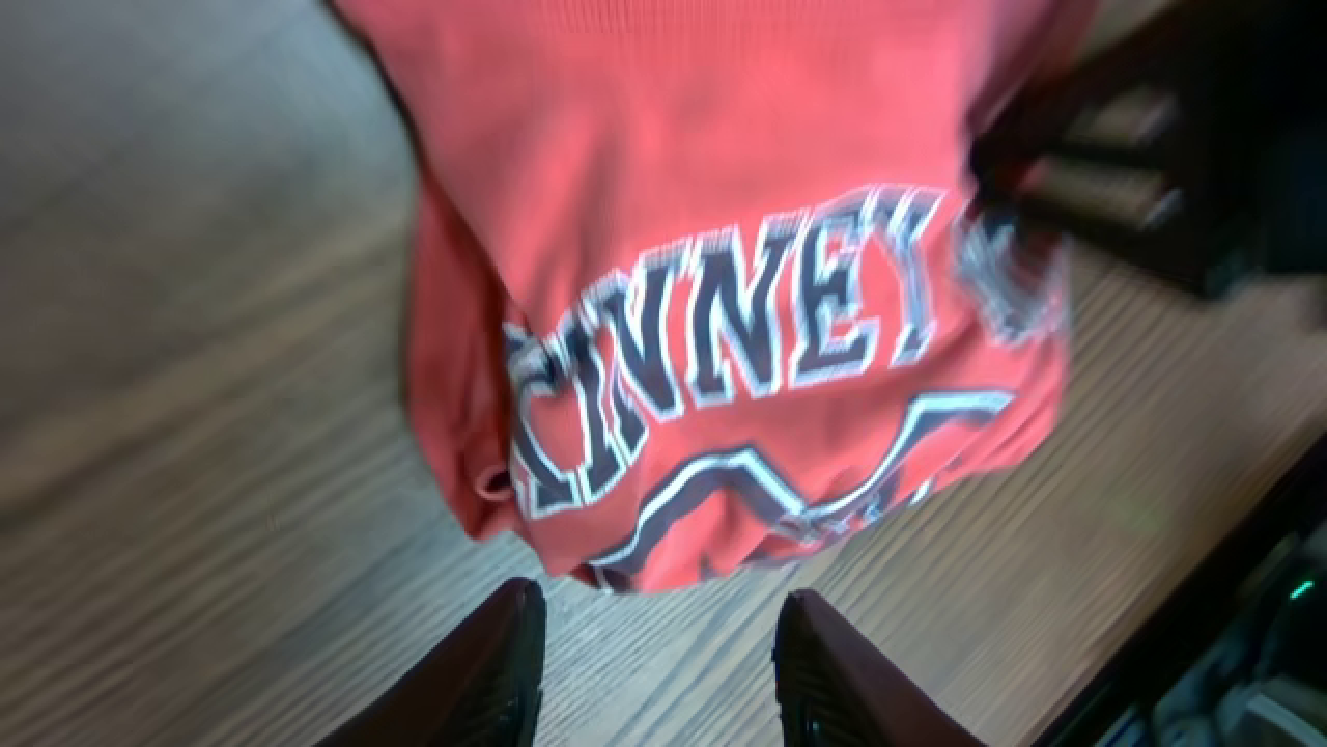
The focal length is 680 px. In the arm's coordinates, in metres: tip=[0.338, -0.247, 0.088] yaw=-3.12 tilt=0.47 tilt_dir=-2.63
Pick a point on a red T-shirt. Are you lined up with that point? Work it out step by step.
Red T-shirt: at (739, 335)
Spot straight below the gripper: (569, 492)
Gap right in the image ≈ 0.039 m
Gap up in the image ≈ 0.029 m
Image right, in the arm's axes = (cos(yaw), sin(yaw)) = (cos(-3.12), sin(-3.12)) = (-1.000, -0.022)
Image up, in the arm's axes = (-sin(yaw), cos(yaw)) = (0.022, -1.000)
Move = gap right × image right + gap up × image up = 0.039 × (-1.000, -0.022) + 0.029 × (0.022, -1.000) = (-0.038, -0.030) m
Target = tip + move = (0.338, -0.247) + (-0.038, -0.030) = (0.300, -0.277) m
Distance to move = √((-0.038)² + (-0.030)²) = 0.048 m
Lined up (within 0.02 m)? 0.048 ≥ 0.02, so no
